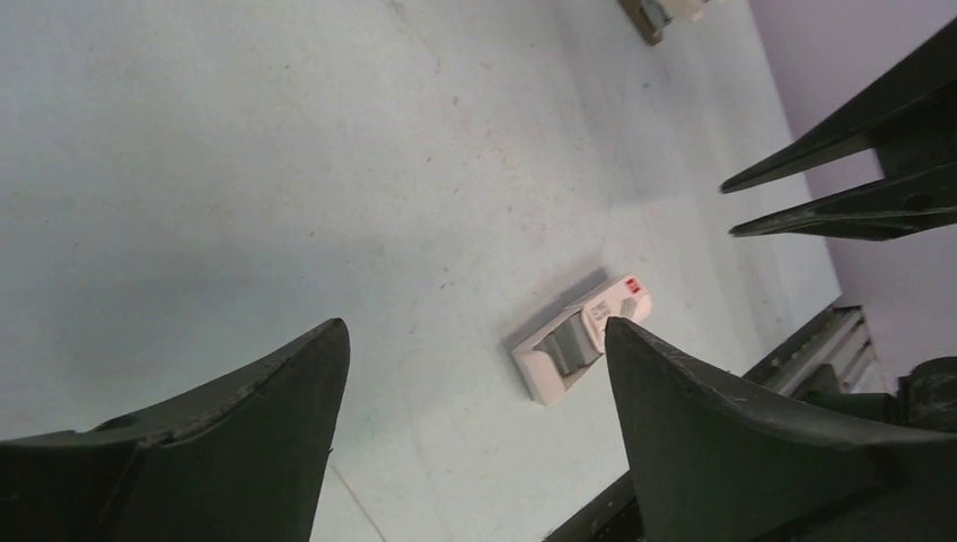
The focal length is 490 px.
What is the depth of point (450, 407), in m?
0.209
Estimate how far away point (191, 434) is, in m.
0.069
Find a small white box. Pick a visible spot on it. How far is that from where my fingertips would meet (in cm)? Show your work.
Where the fingertips would meet: at (475, 331), depth ≈ 14.9 cm
Small white box: at (569, 339), depth ≈ 24.8 cm
Forward = object depth - fingertip depth = 24.8 - 14.9 = 9.9 cm
Right of the fingertips ≈ 4.7 cm
Down from the fingertips ≈ 1.6 cm
Total distance = sqrt(forward^2 + right^2 + down^2) = sqrt(9.9^2 + 4.7^2 + 1.6^2) = 11.1 cm
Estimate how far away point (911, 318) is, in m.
0.621
